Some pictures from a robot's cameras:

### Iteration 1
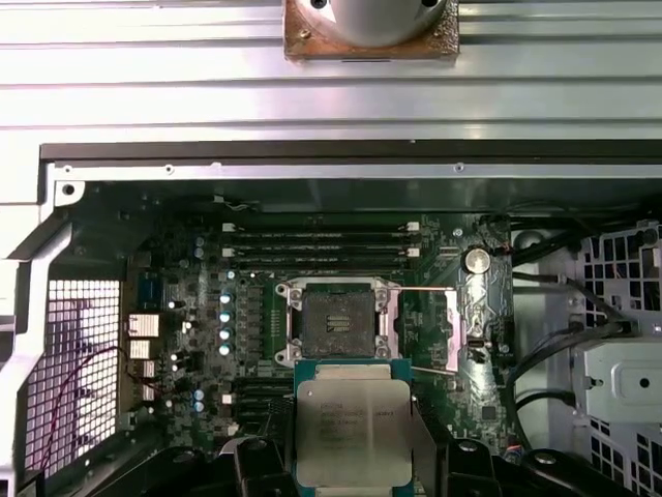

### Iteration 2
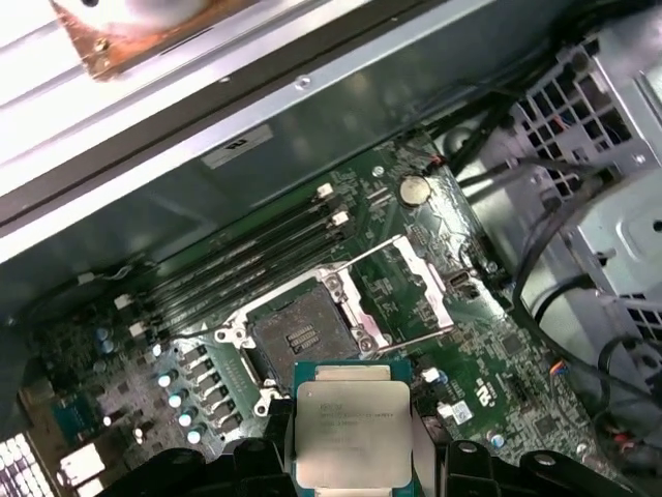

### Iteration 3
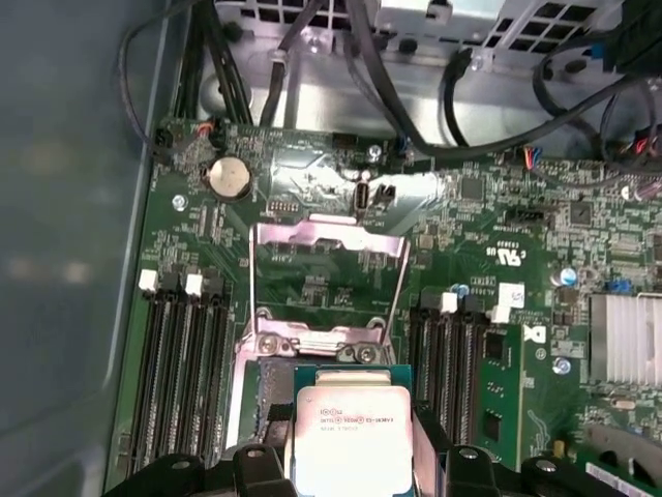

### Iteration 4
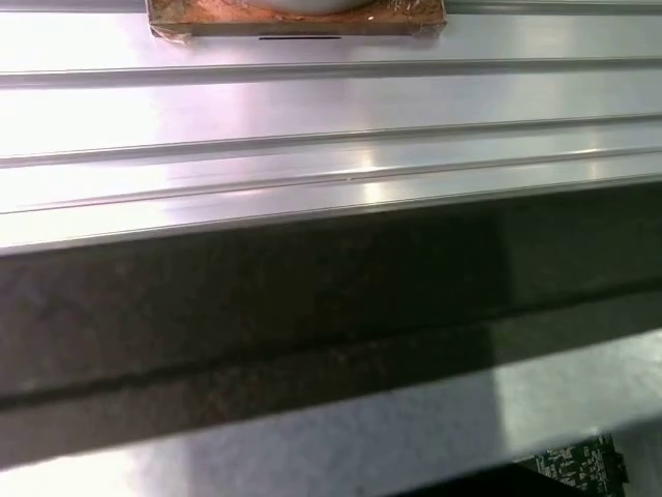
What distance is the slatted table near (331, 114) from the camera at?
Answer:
The depth at the slatted table near (331, 114) is 8.4 in.
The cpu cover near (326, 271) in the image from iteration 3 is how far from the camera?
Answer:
The z-distance from the camera to the cpu cover near (326, 271) in the image from iteration 3 is 7.9 in.
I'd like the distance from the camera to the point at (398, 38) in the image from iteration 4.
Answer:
Relative to the camera, the point at (398, 38) in the image from iteration 4 sits at a depth of 9.0 in.
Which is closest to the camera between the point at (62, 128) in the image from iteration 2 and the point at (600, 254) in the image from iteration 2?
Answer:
Checking the point at (62, 128) in the image from iteration 2 against the point at (600, 254) in the image from iteration 2, the one with less depth is the point at (600, 254) in the image from iteration 2.
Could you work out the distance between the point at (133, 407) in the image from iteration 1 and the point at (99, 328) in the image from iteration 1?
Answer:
The segment joining the point at (133, 407) in the image from iteration 1 and the point at (99, 328) in the image from iteration 1 has a length of 3.0 in.
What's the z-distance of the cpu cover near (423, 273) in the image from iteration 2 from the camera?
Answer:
The depth at the cpu cover near (423, 273) in the image from iteration 2 is 10.8 in.
